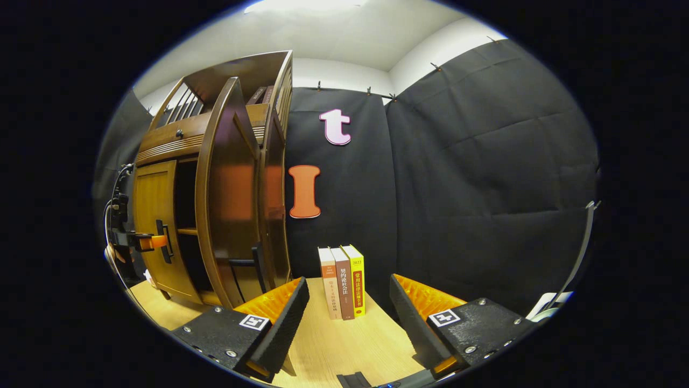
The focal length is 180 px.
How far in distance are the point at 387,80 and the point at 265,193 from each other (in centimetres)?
263.0

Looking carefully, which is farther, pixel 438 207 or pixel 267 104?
pixel 438 207

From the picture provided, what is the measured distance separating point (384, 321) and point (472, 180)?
0.70 metres

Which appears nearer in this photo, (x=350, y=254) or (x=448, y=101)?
(x=350, y=254)

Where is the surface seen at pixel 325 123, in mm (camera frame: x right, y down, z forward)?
(-124, -518, 969)

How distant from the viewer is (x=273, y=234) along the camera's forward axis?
0.46 meters

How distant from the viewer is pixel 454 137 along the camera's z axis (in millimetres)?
654

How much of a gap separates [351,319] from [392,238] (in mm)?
626

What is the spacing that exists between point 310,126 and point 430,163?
28.50 inches

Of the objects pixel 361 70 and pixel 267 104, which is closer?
pixel 267 104

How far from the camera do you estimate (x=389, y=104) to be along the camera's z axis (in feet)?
3.68

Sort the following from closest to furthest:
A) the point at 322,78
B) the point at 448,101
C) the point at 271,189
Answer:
the point at 271,189, the point at 448,101, the point at 322,78

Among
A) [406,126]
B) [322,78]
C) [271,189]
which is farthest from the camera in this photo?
[322,78]

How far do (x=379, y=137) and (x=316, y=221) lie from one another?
0.71 metres

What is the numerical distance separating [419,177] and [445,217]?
0.991 ft

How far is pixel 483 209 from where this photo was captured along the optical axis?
0.54 meters

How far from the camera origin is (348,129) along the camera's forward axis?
1.01m

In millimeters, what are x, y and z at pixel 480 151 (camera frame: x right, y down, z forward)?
(558, -217, 529)

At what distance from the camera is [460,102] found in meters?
0.57

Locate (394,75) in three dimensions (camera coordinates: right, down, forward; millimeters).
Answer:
(701, -2017, 1839)

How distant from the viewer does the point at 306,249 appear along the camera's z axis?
90.2 centimetres

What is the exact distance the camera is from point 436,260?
730 millimetres

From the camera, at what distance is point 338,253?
529 mm
